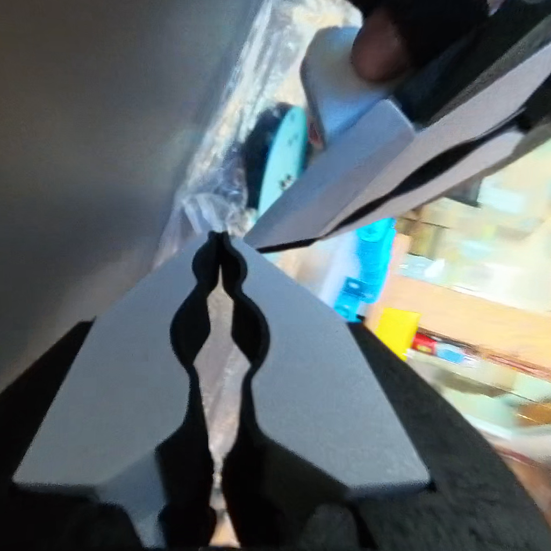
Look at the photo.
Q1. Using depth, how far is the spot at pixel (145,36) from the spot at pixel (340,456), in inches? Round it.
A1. 4 inches

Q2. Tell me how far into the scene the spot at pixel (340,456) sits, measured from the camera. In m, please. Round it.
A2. 0.07 meters

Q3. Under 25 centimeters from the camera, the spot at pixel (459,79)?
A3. Yes

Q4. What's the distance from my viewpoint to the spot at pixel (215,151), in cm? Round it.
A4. 16 centimeters

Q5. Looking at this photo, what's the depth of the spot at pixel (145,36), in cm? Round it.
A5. 11 centimeters

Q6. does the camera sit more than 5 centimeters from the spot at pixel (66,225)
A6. Yes

